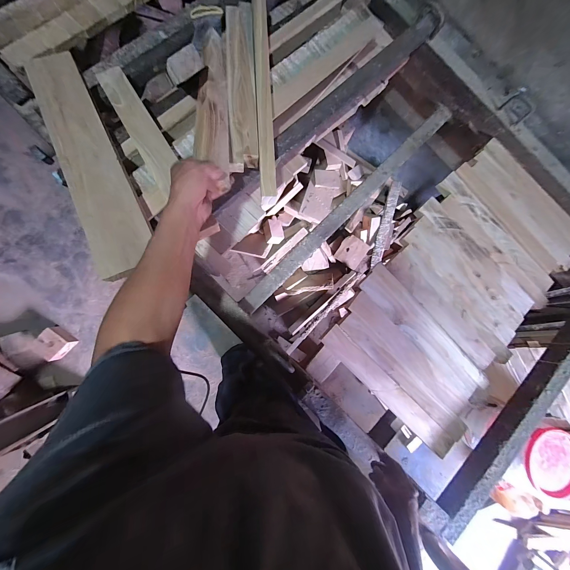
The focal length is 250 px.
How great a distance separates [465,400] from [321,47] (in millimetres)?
1025

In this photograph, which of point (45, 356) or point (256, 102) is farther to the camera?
point (45, 356)

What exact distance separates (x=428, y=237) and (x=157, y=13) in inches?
61.26

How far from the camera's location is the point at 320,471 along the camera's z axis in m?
0.298

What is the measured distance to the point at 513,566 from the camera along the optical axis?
125.8 centimetres

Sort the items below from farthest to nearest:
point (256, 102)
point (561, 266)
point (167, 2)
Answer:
point (167, 2), point (561, 266), point (256, 102)

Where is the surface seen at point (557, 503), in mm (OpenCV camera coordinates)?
(1352, 1082, 1218)

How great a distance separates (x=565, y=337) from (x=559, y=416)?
0.751 metres

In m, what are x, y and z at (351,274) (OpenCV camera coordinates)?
(0.353, -0.058, 1.312)

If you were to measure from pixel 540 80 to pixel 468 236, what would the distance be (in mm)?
453

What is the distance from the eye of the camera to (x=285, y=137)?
0.622 metres

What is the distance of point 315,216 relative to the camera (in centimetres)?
123.3

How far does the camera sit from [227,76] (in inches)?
21.81

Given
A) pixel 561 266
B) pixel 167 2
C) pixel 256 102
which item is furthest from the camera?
pixel 167 2

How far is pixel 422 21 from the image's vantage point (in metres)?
0.710

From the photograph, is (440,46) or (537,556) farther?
(537,556)

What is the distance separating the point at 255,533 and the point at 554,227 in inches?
42.65

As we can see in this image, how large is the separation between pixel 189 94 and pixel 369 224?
979 millimetres

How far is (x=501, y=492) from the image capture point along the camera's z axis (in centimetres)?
122.9

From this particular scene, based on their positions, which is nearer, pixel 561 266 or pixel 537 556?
pixel 561 266

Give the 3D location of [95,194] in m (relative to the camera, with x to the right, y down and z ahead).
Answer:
(-0.347, -0.165, 0.449)

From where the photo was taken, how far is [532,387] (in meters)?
0.672

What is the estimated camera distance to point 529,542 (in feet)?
4.483
